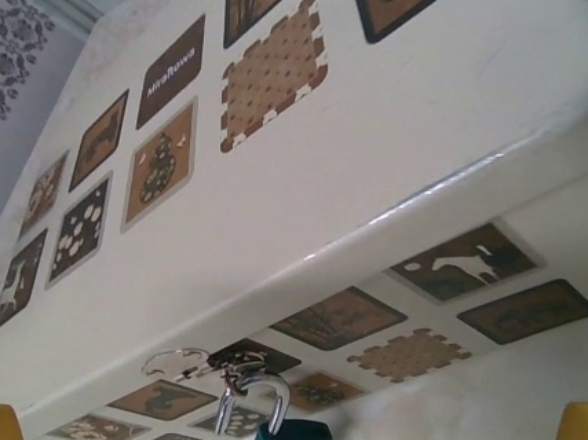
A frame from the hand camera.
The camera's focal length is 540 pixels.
(1) Work out how far the point at column 497, row 343 is from the camera's viewpoint.
Solution: 159 mm
(2) Find the real distance, not the image one, between the point at column 497, row 343 and the point at column 499, row 352.
Solution: 5 mm
(3) Can you tell how far the point at column 237, row 393 is from the camera?
Solution: 157 mm
(4) please estimate depth for the point at column 499, row 352
Solution: 162 mm
(5) What's the camera depth reading for the point at column 26, row 10?
Solution: 760 mm
